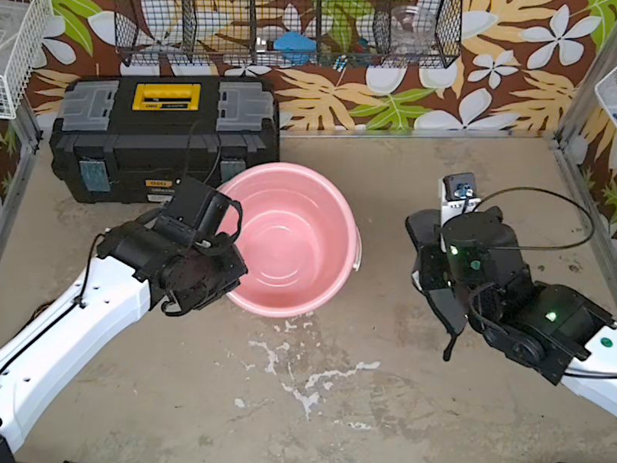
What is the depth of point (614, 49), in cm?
106.7
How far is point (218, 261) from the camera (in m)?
0.713
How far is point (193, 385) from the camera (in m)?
0.897
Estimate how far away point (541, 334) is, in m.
0.516
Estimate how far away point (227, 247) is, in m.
0.730
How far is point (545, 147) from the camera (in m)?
1.232
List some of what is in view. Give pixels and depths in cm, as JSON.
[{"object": "black wire basket", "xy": [205, 1], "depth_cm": 98.7}, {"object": "blue item in basket", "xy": [296, 47], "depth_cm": 96.2}, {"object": "black yellow toolbox", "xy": [120, 140], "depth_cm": 98.3}]
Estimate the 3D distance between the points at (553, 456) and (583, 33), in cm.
76.0
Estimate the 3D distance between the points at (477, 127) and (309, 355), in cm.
68.2
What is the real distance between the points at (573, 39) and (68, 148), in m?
0.976
